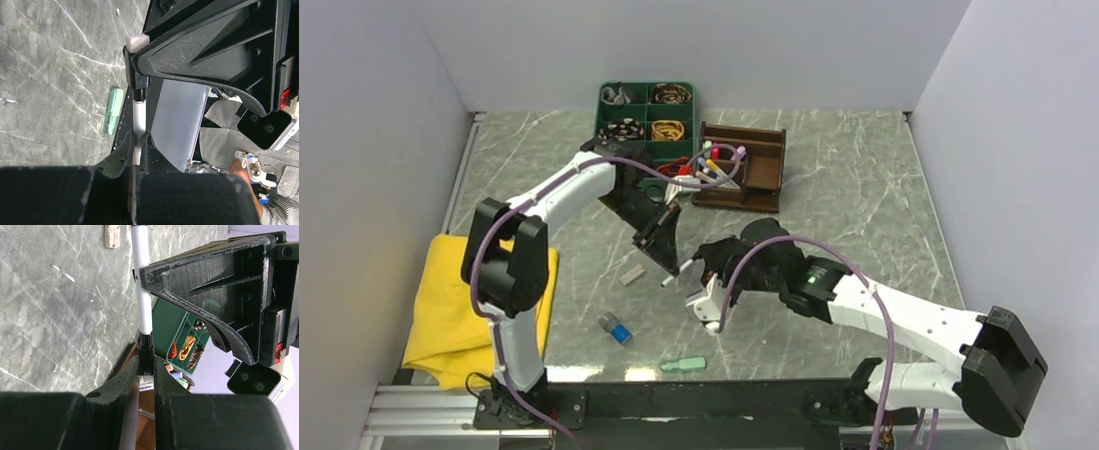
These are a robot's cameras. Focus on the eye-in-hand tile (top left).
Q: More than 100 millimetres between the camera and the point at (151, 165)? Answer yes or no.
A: no
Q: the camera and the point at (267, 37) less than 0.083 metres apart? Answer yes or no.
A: no
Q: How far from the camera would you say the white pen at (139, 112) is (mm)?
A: 128 millimetres
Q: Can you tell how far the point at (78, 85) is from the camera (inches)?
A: 10.4 inches
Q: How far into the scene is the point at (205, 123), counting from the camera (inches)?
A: 39.8 inches
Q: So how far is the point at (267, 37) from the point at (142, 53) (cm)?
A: 7.4 centimetres
